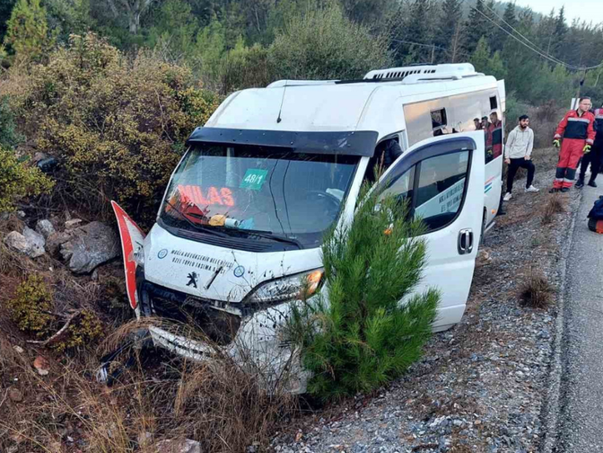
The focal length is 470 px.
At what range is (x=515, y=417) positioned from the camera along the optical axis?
3.37 m

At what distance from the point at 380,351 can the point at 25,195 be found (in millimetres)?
4854

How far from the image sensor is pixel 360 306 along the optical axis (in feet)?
11.3

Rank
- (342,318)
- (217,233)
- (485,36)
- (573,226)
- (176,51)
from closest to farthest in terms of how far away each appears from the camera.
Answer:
(342,318), (217,233), (573,226), (176,51), (485,36)

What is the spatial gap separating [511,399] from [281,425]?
5.70ft

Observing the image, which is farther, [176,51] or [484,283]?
[176,51]

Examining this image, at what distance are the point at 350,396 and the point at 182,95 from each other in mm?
5497

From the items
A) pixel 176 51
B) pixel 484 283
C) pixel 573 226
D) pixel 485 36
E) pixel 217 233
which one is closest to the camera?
pixel 217 233

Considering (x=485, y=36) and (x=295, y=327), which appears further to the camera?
(x=485, y=36)

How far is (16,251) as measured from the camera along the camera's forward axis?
5417 mm

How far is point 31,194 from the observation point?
5.94 m

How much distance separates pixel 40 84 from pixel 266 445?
21.8 ft

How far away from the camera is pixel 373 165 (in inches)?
165

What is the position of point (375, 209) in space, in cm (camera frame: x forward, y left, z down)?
(344, -53, -12)

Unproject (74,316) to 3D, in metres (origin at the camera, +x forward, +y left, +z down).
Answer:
(4.76, 2.30, 0.92)

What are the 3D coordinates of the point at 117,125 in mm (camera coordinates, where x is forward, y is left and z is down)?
(6614, 2601, -1423)

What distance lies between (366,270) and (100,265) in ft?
12.9

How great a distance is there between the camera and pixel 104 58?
798 cm

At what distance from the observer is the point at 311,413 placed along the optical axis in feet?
12.6

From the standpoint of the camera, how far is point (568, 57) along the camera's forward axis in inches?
2525

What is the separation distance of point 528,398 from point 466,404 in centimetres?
53

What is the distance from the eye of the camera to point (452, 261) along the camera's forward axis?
445cm

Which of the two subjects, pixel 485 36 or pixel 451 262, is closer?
pixel 451 262
